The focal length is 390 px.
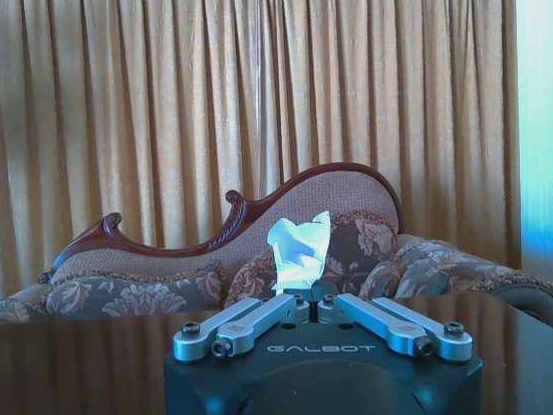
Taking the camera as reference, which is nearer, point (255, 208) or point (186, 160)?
point (255, 208)

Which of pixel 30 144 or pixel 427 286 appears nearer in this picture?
pixel 427 286

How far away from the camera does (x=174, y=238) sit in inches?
93.78

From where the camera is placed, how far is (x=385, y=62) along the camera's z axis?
2.407 m

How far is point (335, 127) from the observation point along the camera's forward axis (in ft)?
7.959

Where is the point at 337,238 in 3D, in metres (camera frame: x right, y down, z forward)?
(0.251, 0.127, 1.606)

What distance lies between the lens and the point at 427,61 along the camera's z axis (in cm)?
242.7

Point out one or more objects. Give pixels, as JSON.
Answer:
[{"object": "crumpled white paper", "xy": [300, 249]}]

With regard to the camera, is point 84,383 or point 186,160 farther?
point 186,160

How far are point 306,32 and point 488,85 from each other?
3.969ft

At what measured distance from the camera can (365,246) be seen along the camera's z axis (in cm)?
159.6

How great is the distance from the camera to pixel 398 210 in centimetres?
190.2

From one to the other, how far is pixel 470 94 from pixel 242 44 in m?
1.474

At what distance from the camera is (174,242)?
7.816 feet

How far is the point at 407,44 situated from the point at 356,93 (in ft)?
1.477

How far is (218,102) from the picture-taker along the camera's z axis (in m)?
2.339

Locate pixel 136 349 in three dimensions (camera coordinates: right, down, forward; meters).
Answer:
(-0.192, 0.196, 0.550)

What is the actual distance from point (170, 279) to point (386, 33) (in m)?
1.933
